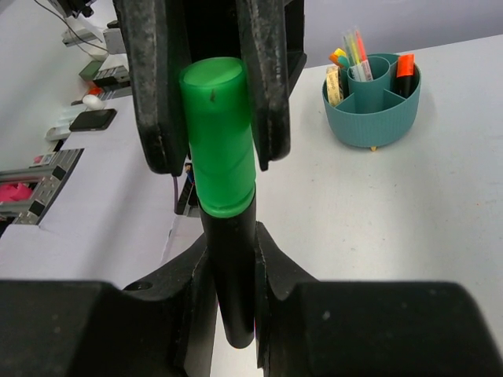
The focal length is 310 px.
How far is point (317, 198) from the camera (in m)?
0.52
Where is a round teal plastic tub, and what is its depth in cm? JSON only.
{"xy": [372, 117], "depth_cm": 45.5}
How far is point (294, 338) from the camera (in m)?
0.04
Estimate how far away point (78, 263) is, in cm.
61.5
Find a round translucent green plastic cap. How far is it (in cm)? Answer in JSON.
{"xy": [212, 82], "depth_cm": 6.1}
